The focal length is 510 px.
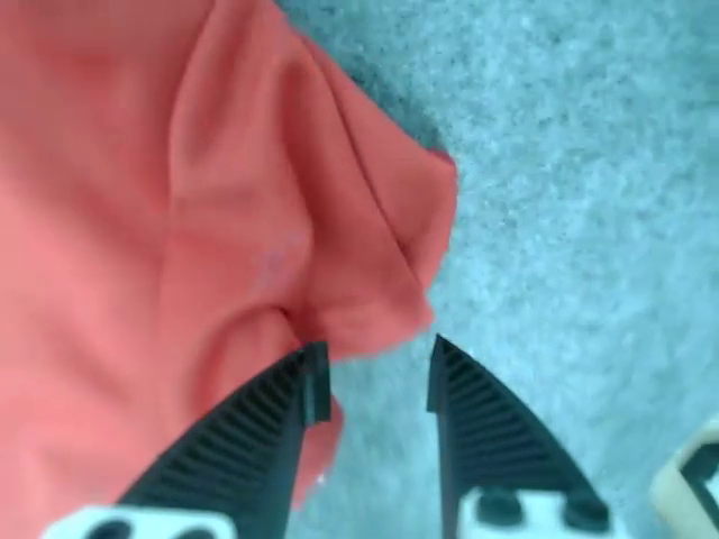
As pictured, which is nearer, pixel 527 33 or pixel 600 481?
pixel 527 33

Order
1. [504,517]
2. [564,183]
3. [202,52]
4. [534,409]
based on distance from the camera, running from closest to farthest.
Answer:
[504,517] → [202,52] → [564,183] → [534,409]

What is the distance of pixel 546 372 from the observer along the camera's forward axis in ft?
0.53

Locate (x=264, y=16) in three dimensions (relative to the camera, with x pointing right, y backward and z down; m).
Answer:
(-0.022, -0.121, -0.060)

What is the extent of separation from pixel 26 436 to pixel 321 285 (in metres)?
0.11

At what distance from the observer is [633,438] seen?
0.17m

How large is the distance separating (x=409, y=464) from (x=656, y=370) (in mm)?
85

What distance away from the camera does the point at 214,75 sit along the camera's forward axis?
11.8cm

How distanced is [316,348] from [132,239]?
56mm

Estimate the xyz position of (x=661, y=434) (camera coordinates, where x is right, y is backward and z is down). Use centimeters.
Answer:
(10.0, -16.8, 5.4)

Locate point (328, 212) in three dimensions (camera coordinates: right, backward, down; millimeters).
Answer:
(-7, -129, -15)

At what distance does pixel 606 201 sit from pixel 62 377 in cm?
16.4

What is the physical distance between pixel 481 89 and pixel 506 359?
0.08 meters

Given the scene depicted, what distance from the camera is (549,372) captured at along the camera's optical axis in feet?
0.53

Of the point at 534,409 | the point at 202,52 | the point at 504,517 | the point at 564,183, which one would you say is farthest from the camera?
the point at 534,409

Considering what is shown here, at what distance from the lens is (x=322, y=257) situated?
133 mm

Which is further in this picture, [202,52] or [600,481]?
[600,481]

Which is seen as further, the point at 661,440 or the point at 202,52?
the point at 661,440

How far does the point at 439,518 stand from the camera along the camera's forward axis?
184 millimetres

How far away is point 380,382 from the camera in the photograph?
0.16 m

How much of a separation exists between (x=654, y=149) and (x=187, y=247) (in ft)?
0.41

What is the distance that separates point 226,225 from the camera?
0.418 ft

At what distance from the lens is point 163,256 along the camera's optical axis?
13.2 cm
